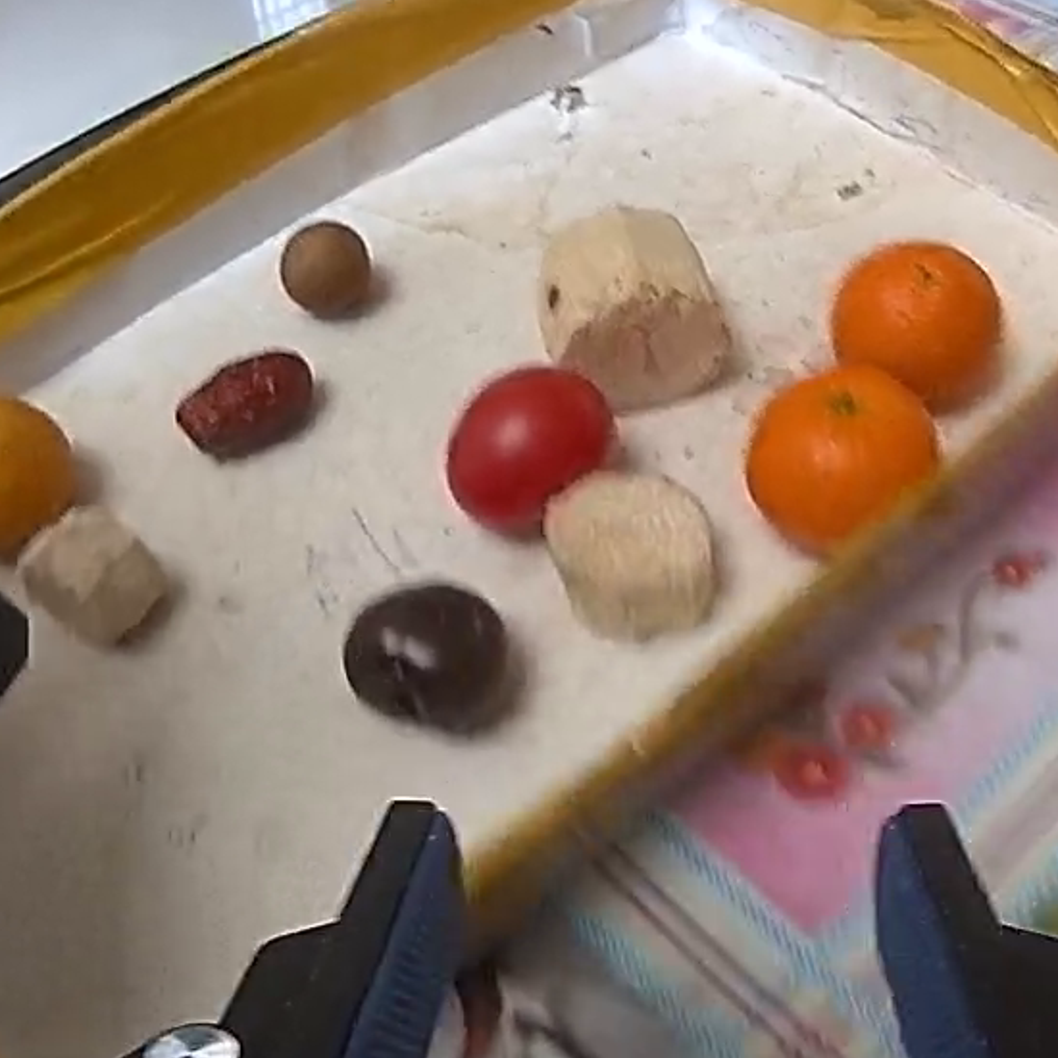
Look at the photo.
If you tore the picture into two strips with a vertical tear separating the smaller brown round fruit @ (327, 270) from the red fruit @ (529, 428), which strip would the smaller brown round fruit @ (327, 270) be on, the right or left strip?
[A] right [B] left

B

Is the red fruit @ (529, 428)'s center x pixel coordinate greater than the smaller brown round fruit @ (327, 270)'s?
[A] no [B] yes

B

